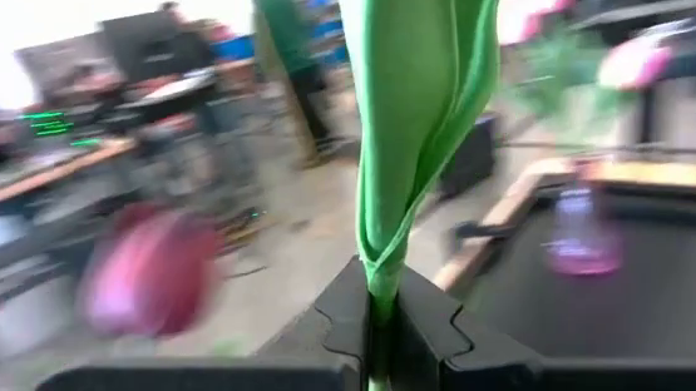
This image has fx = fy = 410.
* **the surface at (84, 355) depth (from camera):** 1.91 m
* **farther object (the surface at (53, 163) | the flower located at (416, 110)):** the surface at (53, 163)
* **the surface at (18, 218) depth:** 2.28 m
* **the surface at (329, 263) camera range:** 2.15 m
